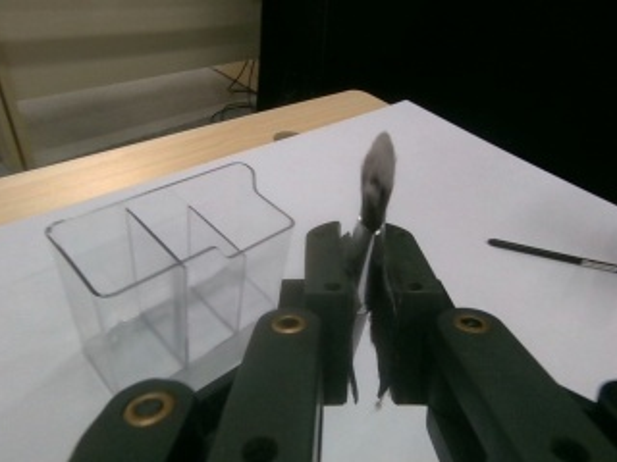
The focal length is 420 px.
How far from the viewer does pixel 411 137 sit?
0.595 metres

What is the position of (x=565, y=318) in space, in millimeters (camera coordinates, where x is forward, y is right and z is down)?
(372, 234, 80)

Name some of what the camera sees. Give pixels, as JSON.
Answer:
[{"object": "thin brush", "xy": [376, 189]}]

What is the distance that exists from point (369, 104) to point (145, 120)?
1.336m

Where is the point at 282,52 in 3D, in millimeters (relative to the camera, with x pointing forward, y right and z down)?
(1415, -87, -604)

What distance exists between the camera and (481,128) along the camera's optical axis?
1126 millimetres

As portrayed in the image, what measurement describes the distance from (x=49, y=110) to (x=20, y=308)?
1.690m

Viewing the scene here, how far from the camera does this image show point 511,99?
103.4 centimetres

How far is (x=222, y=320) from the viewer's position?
272mm

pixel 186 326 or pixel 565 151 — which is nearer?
pixel 186 326

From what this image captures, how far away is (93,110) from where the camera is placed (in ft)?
5.683

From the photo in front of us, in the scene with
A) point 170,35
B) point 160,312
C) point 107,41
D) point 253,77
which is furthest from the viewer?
point 253,77

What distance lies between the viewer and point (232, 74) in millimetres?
2123

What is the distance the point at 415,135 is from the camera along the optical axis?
0.604 m

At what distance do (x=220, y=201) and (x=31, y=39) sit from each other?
4.269 ft

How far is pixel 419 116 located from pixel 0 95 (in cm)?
123.7

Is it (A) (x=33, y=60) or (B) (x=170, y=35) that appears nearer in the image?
(A) (x=33, y=60)

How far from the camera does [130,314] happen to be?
0.671 feet
